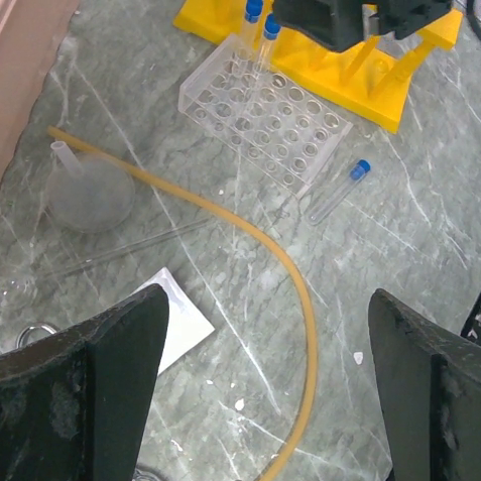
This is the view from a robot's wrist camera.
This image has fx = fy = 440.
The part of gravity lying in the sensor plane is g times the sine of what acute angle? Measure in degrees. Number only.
19

